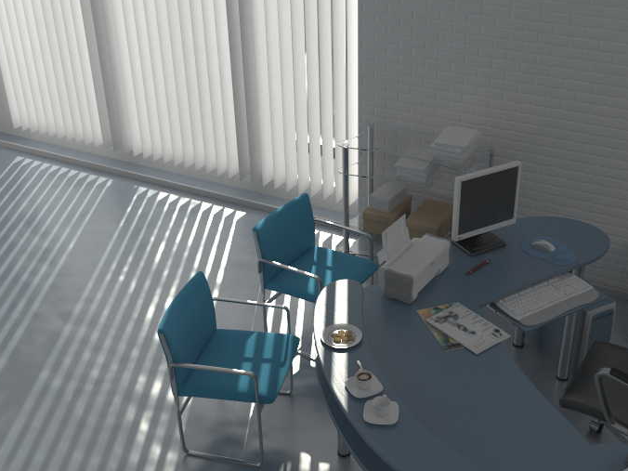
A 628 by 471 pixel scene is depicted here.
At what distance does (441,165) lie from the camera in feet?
15.2

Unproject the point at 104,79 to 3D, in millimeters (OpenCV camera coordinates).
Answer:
(-1597, -1192, 6339)

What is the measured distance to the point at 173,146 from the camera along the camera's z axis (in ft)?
20.6

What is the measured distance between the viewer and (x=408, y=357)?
328cm

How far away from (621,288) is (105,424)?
3.06 meters

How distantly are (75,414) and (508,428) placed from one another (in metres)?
2.28

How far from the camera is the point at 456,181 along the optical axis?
374 cm

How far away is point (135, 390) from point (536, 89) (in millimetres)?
2750

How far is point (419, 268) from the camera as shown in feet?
11.7

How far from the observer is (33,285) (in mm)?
5232

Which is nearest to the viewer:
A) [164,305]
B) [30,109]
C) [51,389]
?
[51,389]

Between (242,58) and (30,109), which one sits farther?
(30,109)

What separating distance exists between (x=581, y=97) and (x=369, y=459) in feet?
8.66

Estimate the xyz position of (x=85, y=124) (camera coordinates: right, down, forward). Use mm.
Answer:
(-1836, -891, 6700)

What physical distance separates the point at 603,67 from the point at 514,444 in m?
2.41

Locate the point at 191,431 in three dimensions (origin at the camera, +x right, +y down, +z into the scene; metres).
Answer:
(-0.59, 0.95, 4.04)

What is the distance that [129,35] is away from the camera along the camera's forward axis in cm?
603

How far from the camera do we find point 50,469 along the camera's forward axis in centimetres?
386

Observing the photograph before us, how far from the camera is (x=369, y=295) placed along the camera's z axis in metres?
3.66

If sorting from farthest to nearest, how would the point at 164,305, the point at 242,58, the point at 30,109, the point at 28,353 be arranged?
1. the point at 30,109
2. the point at 242,58
3. the point at 164,305
4. the point at 28,353

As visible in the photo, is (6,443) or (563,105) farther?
(563,105)

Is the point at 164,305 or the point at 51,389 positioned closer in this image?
the point at 51,389

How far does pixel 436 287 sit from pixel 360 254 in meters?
1.54
